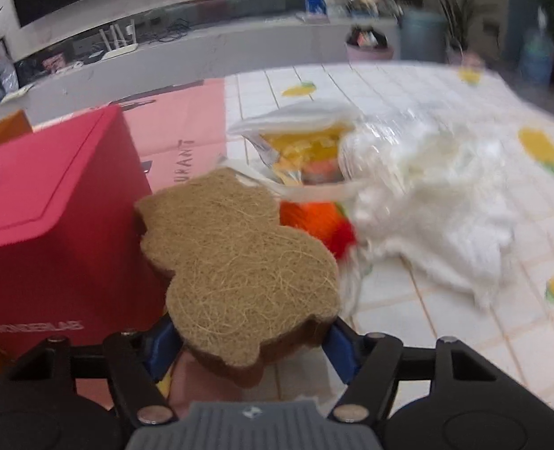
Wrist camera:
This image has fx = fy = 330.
**Identify whichever of the sponge at [240, 259] and the crumpled cloth at [437, 205] lies farther from the camera.
A: the crumpled cloth
B: the sponge**
A

**What's the distance to the plastic bag at [303, 147] from the camera position?
A: 0.25 m
B: 0.10 m
C: 0.16 m
D: 0.06 m**
A

**Nearer to camera: the surface at [512, 167], or the tabletop at [482, 339]?
A: the surface at [512, 167]
B: the tabletop at [482, 339]**
B

**Does the surface at [492, 18] sit beyond the 0.68 m mark from the camera?
A: No
B: Yes**
B

**what is distance of the surface at [488, 33] to the camera
A: 1.69 m
B: 0.83 m
C: 0.20 m
D: 0.41 m**
A

**Need to know the nearer one: the surface at [138, 50] or the surface at [419, 66].
A: the surface at [138, 50]
B: the surface at [419, 66]**
B

**From the viewpoint of this shot, is the surface at [164, 7] under 0.9 m away?
A: Yes
B: No**
B

